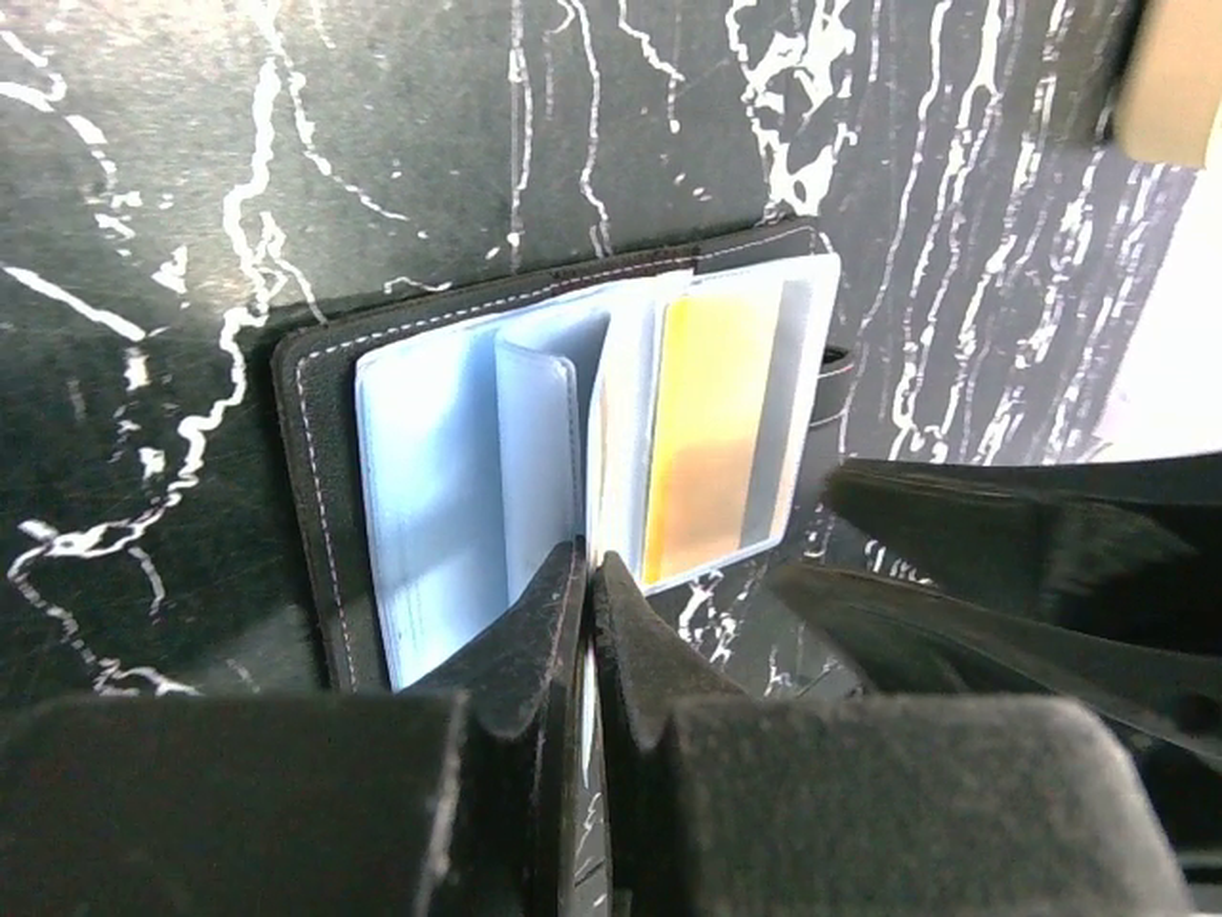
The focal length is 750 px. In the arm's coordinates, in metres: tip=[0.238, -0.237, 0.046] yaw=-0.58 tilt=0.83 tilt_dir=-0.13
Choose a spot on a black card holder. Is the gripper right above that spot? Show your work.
Black card holder: pixel (316, 358)
Spot straight below the gripper: (529, 520)
Error right in the image ≈ -0.035 m
Error up in the image ≈ 0.044 m
Image right, in the arm's axes = (cos(yaw), sin(yaw)) = (cos(-0.58), sin(-0.58)) = (0.836, -0.548)
Image up, in the arm's axes = (-sin(yaw), cos(yaw)) = (0.548, 0.836)
Move = error right × image right + error up × image up = -0.035 × (0.836, -0.548) + 0.044 × (0.548, 0.836) = (-0.005, 0.056) m
Goal = tip + move = (0.238, -0.237) + (-0.005, 0.056) = (0.233, -0.181) m
Length of the move = √((-0.005)² + 0.056²) = 0.056 m
Lined up (within 0.02 m)? 0.056 ≥ 0.02, so no
